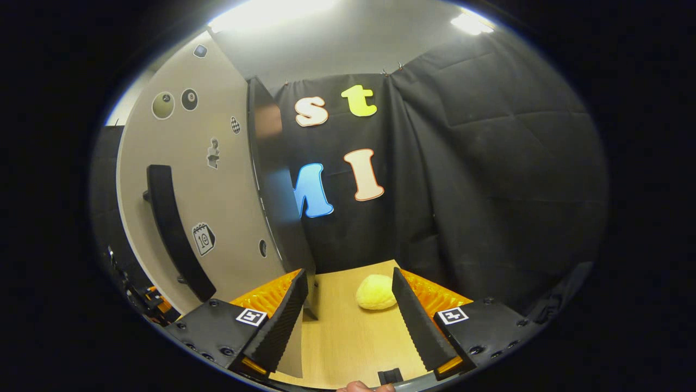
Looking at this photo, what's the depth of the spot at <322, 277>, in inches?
The spot at <322, 277> sits about 13.5 in away.
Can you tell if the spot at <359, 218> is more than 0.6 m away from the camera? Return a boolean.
false
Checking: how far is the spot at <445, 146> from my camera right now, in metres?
That's 0.287 m.
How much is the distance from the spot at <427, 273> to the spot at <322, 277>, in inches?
About 9.9 in, straight-line.
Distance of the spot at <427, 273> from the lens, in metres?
0.362 m from the camera.
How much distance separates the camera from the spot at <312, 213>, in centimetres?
Approximately 35.0 cm.
